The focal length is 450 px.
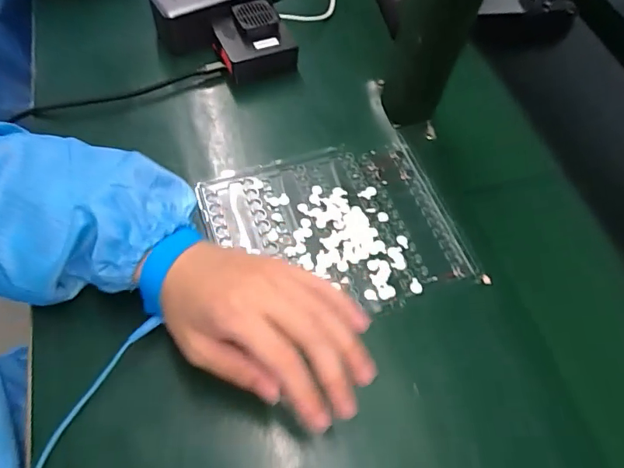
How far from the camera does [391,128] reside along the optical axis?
1.536 feet

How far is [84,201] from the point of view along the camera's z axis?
0.968 ft

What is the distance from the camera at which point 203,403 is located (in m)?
0.332

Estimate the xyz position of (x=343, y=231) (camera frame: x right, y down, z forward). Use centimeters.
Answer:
(2.8, -0.2, 40.6)

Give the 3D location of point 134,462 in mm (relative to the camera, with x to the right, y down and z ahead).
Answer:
(-122, 156, 310)

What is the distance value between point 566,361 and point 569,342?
1.6cm

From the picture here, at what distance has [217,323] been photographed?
26.0cm

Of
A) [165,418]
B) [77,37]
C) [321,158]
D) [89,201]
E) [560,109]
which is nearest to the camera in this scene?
[89,201]

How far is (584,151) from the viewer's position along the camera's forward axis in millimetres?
904

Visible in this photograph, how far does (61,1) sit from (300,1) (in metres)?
0.322

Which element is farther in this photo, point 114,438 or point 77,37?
point 77,37

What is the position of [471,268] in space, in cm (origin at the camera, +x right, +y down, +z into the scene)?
(13.9, 3.0, 39.8)

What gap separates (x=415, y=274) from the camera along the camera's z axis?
39.2 cm

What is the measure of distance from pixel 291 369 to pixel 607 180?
0.938m

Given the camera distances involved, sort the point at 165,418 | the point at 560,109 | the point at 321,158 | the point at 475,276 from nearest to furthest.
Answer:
the point at 165,418 < the point at 475,276 < the point at 321,158 < the point at 560,109

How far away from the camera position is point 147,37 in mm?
612

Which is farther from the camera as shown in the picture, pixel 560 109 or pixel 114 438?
pixel 560 109

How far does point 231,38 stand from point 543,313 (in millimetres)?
406

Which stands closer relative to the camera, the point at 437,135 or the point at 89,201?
the point at 89,201

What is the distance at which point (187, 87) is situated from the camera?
0.485m

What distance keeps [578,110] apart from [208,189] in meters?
0.713

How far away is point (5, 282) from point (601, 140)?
97.4cm

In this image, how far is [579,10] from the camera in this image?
1.958 feet
